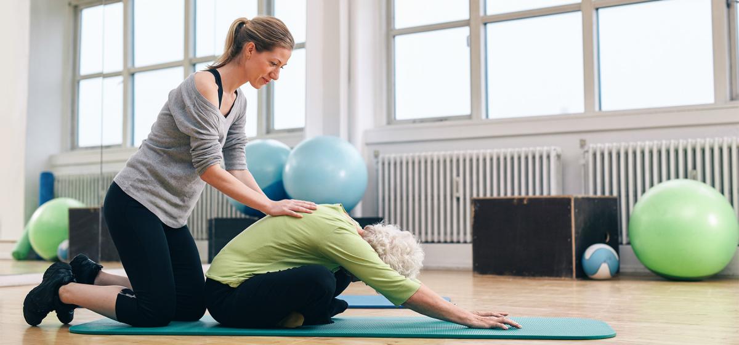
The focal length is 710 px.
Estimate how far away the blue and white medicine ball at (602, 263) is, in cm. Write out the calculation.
Endpoints: (581, 261), (619, 261)
Real size ~ 22.8 cm
Size in pixels = 619 - 581 = 38 px
Depth = focal length * real size / size in pixels = 710 * 22.8 / 38 = 426.0 cm
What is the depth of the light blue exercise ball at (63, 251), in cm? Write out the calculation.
Endpoints: (64, 239), (64, 261)
Real size ~ 13.1 cm
Size in pixels = 261 - 239 = 22 px
Depth = focal length * real size / size in pixels = 710 * 13.1 / 22 = 422.8 cm
